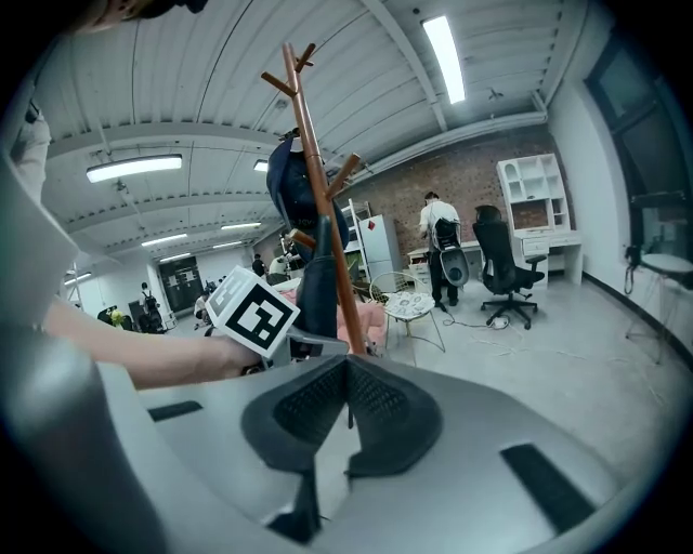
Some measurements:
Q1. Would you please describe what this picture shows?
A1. A wide-angle view from a gripper shows a wooden coat stand with dark items hanging on it in a large office-like room with chairs, a white desk with shelves, a brick wall and people in the background.

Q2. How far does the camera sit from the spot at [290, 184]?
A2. The distance from the camera to the spot at [290, 184] comes out to 0.3 m.

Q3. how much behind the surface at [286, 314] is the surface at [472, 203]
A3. Measured from the camera, the surface at [472, 203] sits behind the surface at [286, 314] by 2.0 m.

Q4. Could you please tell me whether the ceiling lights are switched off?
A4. No, the ceiling lights are on.

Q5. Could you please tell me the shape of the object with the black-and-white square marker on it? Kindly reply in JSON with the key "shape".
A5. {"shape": "cube"}

